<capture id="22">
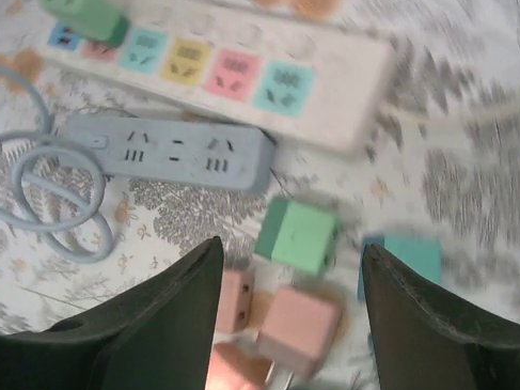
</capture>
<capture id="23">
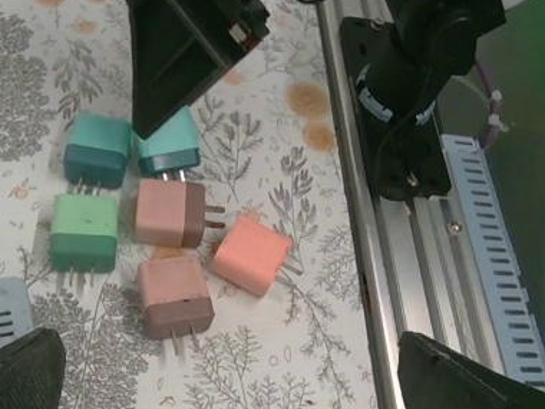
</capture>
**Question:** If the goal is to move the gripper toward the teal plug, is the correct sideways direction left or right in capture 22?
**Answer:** Left.

